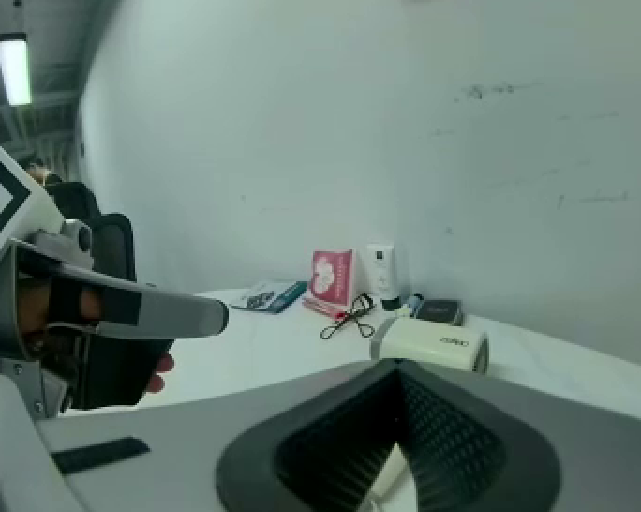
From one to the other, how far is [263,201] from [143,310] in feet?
1.716

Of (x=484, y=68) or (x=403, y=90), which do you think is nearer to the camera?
(x=484, y=68)

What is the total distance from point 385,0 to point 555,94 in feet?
0.913

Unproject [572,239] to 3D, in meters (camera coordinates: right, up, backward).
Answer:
(0.308, 0.014, -0.261)

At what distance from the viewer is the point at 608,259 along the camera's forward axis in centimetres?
23.5

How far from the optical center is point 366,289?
51.9 cm

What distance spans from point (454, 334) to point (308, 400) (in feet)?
0.698

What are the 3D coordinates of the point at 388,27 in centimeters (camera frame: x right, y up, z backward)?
(8.1, 32.8, -32.2)

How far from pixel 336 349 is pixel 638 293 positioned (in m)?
0.423

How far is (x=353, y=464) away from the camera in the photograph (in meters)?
0.083

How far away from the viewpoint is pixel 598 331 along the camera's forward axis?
265mm

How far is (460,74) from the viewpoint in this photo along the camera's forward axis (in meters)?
0.286

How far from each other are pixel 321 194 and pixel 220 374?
1.128 feet

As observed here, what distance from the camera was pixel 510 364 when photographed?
0.266 meters

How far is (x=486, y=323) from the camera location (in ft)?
1.136

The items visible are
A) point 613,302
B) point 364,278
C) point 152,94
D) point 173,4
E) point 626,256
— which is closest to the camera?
point 626,256

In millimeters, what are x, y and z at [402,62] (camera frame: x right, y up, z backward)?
(103, 272, -332)

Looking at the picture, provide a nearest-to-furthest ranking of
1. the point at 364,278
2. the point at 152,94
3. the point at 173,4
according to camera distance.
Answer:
the point at 364,278 < the point at 173,4 < the point at 152,94

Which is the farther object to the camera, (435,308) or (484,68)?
(435,308)

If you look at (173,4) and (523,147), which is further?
(173,4)

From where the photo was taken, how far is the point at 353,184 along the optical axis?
463 millimetres

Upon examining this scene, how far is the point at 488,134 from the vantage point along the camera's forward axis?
29.2cm

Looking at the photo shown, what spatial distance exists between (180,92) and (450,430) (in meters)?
1.004
